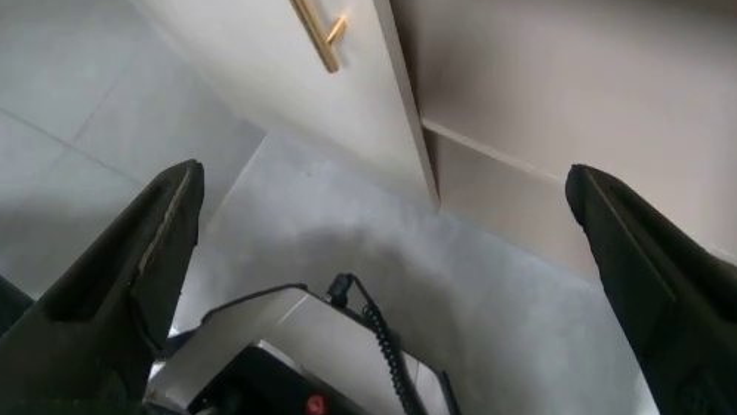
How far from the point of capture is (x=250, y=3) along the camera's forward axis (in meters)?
0.371

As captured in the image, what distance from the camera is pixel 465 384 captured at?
86.0 cm

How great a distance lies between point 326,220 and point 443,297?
0.903 feet

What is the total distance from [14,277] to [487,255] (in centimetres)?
77.2

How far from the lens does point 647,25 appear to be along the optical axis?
1.649 feet

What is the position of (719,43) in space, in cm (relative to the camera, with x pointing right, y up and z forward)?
(35.2, 16.5, 48.4)

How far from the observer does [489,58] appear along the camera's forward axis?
0.524 meters

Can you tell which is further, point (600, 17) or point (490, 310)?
point (490, 310)

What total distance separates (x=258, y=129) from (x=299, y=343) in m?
0.496

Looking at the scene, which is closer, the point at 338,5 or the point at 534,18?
the point at 338,5

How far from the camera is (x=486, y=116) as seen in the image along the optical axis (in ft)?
1.686

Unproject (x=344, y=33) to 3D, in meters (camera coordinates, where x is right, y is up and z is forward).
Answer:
(-0.017, 0.121, 0.329)

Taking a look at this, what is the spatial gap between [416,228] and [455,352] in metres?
0.233

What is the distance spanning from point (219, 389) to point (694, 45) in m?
0.735

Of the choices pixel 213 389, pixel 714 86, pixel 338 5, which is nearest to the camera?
pixel 338 5

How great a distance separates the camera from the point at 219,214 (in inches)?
40.86

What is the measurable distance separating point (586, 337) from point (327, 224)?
51.0 centimetres

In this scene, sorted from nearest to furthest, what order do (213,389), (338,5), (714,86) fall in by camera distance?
(338,5)
(714,86)
(213,389)

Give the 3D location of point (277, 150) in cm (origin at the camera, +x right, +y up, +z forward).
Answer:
(-19.9, 12.4, 103.7)

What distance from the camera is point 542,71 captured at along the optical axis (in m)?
0.513

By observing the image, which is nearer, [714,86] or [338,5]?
[338,5]

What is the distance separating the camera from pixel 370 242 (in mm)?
950

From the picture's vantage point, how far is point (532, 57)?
51.8 cm
